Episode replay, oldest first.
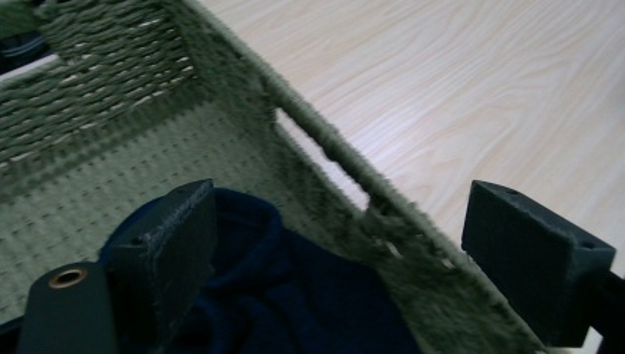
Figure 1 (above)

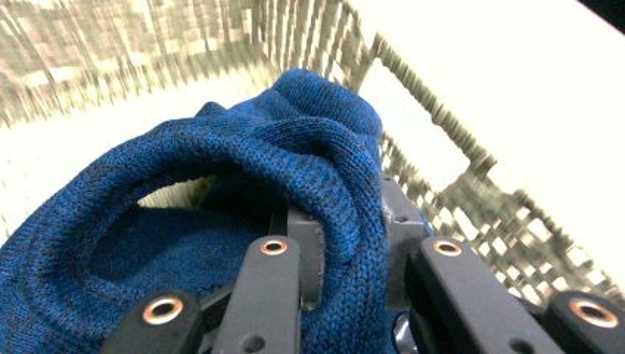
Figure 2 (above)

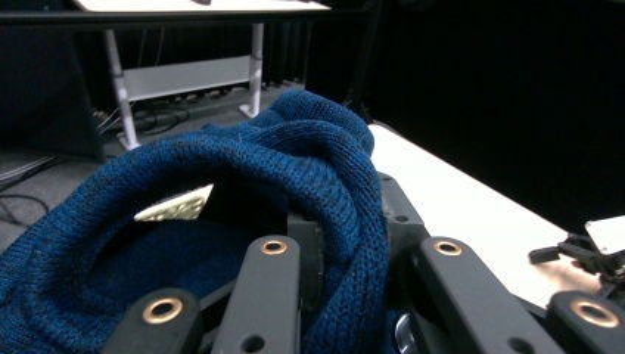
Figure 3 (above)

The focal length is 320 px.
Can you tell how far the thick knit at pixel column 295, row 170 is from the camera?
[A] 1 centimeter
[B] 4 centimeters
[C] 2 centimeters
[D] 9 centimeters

D

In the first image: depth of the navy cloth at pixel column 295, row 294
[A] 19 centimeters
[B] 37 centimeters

A

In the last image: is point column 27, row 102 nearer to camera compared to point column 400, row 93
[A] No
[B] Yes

B

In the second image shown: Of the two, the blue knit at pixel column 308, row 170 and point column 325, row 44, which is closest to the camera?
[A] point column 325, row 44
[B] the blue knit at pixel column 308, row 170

B

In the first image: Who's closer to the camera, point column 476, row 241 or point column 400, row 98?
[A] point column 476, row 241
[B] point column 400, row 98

A

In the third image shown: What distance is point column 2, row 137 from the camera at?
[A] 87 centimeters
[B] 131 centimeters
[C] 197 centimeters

B

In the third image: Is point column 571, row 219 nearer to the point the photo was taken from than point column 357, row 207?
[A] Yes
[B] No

B

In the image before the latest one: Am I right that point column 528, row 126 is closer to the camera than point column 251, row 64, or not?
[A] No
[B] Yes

A

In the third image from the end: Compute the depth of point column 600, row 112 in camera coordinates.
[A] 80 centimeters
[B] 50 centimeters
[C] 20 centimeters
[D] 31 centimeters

D

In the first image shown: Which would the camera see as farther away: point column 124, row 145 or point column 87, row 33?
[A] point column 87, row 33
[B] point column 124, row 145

B

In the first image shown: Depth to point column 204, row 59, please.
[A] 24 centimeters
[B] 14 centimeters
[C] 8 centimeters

A

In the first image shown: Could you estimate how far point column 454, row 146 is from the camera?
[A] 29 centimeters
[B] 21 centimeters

A

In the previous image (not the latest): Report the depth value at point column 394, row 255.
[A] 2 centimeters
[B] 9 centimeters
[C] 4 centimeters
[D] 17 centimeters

B

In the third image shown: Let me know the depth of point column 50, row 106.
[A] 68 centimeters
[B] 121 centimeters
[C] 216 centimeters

B

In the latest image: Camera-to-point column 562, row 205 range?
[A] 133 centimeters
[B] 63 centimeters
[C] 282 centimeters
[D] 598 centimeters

A

